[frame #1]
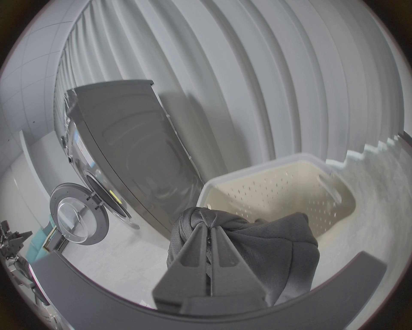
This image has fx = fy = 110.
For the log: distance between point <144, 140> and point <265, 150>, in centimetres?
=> 63.1
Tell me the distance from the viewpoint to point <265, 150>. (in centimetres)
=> 61.8
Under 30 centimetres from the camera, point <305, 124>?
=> nope
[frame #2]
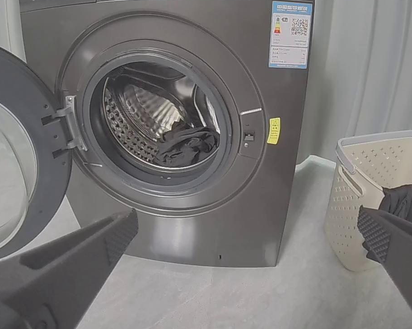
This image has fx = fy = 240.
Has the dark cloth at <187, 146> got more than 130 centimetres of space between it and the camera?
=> nope
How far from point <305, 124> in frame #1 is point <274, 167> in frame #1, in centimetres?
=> 44.2
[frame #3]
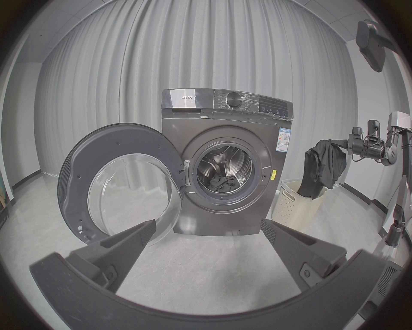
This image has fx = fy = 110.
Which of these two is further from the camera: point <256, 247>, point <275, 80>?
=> point <275, 80>
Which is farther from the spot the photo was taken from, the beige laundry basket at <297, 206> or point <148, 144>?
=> beige laundry basket at <297, 206>
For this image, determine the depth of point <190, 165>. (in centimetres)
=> 51.1
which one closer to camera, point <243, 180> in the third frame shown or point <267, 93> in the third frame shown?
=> point <243, 180> in the third frame shown
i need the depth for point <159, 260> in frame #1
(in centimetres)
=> 51.8
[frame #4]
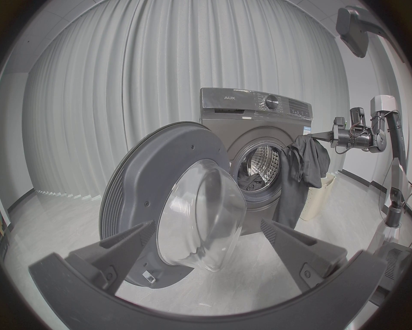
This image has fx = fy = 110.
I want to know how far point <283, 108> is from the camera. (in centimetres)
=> 40.7
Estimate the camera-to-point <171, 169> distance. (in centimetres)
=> 17.7
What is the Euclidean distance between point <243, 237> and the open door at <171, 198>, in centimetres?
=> 71.2
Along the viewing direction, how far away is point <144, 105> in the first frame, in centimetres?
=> 39.5
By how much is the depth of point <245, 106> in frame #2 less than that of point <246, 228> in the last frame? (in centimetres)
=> 22.2
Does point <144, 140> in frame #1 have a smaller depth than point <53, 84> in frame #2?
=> yep
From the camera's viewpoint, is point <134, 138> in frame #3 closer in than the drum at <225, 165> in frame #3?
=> yep
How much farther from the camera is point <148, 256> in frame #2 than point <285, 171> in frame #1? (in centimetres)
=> 40.9
